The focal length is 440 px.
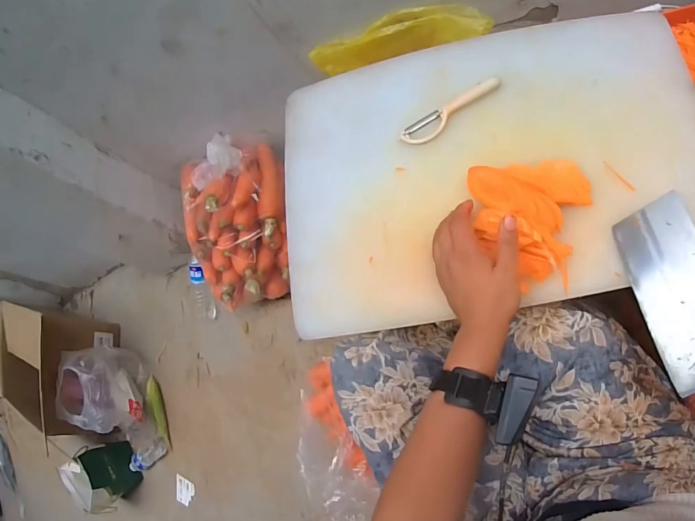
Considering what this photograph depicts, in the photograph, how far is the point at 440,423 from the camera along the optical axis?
0.360 m

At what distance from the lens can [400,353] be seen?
0.490 m

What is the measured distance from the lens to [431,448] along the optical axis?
13.79 inches

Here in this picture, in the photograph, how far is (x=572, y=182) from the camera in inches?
16.41

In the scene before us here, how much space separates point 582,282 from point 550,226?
0.235 ft

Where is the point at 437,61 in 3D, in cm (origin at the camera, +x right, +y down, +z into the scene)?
(10.6, -26.3, 52.7)

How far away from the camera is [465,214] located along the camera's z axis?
0.428 metres

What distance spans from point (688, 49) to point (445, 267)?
580 mm

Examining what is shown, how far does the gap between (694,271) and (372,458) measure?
0.399 metres

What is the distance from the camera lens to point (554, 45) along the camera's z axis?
0.465 meters

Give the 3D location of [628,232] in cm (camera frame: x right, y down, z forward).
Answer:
(29.1, -2.9, 38.8)

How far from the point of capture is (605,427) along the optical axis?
392 mm

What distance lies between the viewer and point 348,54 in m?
0.771

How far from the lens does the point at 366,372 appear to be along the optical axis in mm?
463

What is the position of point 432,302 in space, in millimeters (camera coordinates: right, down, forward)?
(96, 48, 488)

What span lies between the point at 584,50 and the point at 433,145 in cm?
23.5

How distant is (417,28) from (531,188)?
487 millimetres

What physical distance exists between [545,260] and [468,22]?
0.486 metres
